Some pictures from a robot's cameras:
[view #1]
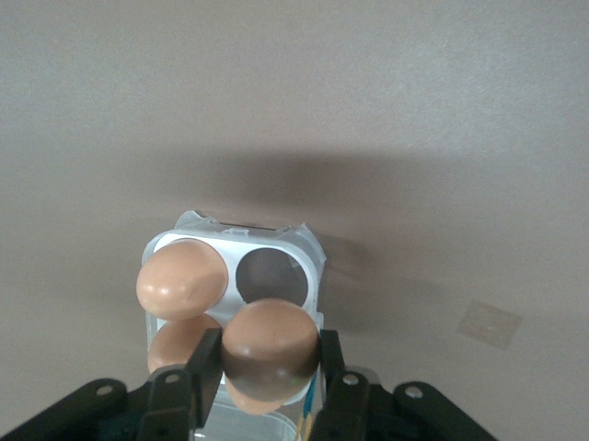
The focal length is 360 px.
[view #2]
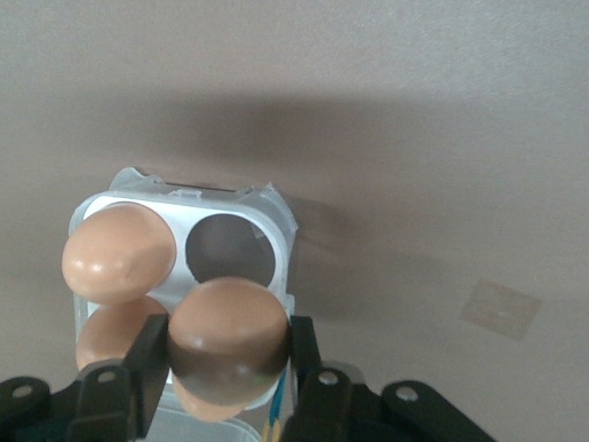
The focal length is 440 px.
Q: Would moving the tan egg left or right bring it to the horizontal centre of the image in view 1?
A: right
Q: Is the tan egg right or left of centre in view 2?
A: left
